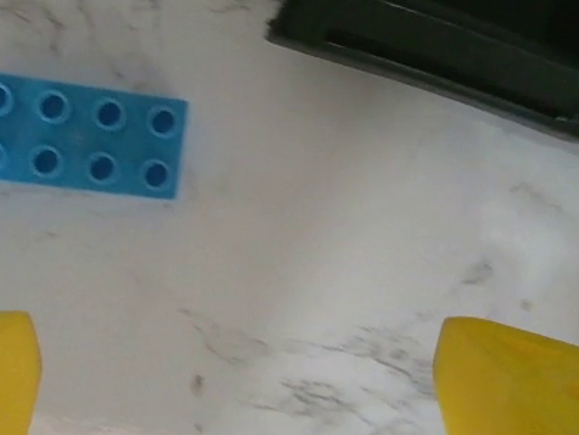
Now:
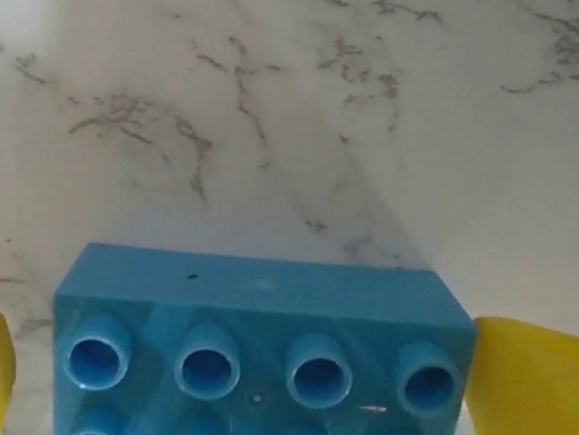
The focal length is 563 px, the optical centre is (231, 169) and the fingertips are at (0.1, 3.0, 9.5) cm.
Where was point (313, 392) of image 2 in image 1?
[106, 124]
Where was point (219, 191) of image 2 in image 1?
[66, 51]
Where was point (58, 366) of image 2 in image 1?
out of view
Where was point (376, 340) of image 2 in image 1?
[139, 102]
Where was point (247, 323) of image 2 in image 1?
[74, 92]
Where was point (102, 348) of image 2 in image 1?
out of view
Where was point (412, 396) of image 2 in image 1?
[155, 127]
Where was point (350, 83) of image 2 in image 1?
[134, 0]
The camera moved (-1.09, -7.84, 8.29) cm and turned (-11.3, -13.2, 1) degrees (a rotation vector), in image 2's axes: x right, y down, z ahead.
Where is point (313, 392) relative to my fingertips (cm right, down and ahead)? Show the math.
Match in image 1: (106, 124)
Lens distortion: small
With the camera's turn undone = (106, 124) rotated by (11.3, 13.2, -1) degrees = (234, 12)
Disparity in y = 12 − 392 = -380 px
Pixels from centre = 12 − 169 = -157 px
Depth = (focal length × move down − pixels from centre × move ahead) / disparity = (563 × (-7.84) − (-157) × 8.29) / (-380) = (-4413.92 − (-1301.53)) / (-380) = -3112.39 / (-380) = 8.2 cm
Right of the camera = (x − centre x) × depth / focal length = (313 − 231) × 8.2 / 563 = 1.2 cm
Down from the camera = (y − centre y) × depth / focal length = (392 − 169) × 8.2 / 563 = 3.2 cm
From the fingertips = (right, down, depth) − fingertips = (1.2, 3.2, 8.2) − (0.1, 3.0, 9.5) = (1.1, 0.2, -1.3) cm
Between the fingers? yes
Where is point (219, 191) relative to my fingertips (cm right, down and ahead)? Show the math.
Match in image 1: (66, 51)
Lens distortion: small
With the camera's turn undone = (66, 51) rotated by (11.3, 13.2, -1) degrees = (192, -62)
Disparity in y = -62 − 191 = -253 px
Pixels from centre = -62 − 169 = -231 px
Depth = (focal length × move down − pixels from centre × move ahead) / disparity = (563 × (-7.84) − (-231) × 8.29) / (-253) = (-4413.92 − (-1914.99)) / (-253) = -2498.93 / (-253) = 9.9 cm
Right of the camera = (x − centre x) × depth / focal length = (219 − 231) × 9.9 / 563 = -0.2 cm
Down from the camera = (y − centre y) × depth / focal length = (191 − 169) × 9.9 / 563 = 0.4 cm
From the fingertips = (right, down, depth) − fingertips = (-0.2, 0.4, 9.9) − (0.1, 3.0, 9.5) = (-0.3, -2.6, 0.4) cm
Between the fingers? no
